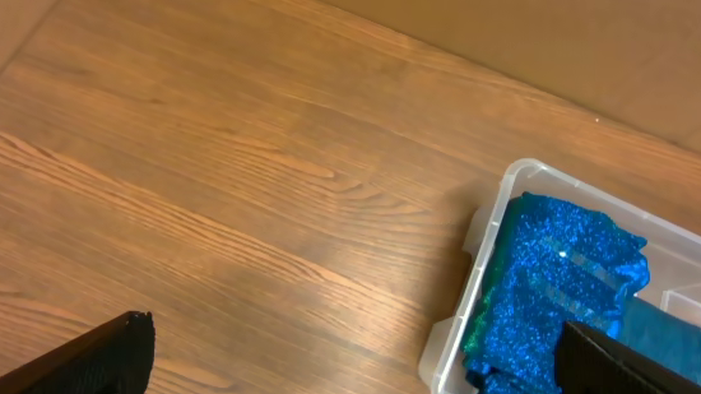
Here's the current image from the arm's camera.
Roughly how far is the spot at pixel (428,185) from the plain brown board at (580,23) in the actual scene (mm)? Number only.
275
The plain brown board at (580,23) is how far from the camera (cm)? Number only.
50.4
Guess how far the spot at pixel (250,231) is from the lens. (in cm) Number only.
53.1
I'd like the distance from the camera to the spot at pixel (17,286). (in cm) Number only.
48.9
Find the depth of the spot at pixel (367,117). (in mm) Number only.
592
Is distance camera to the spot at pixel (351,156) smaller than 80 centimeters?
Yep
